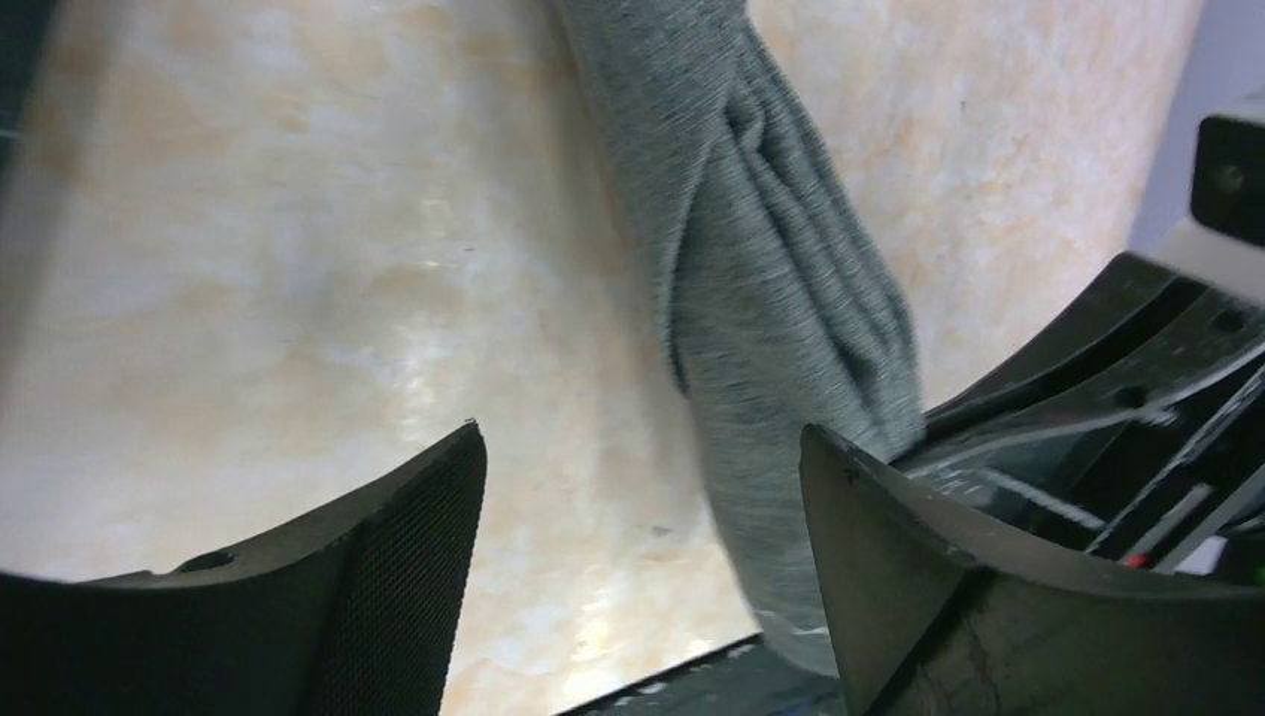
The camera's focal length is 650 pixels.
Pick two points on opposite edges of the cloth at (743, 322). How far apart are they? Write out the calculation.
Actual size: about 6.9 cm
Endpoints: (663, 347), (891, 277)
Size in the image = sqrt((891 - 663)^2 + (347 - 277)^2) = 239 px
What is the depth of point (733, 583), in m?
0.33
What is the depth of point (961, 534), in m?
0.08
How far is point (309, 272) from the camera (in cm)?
16.8
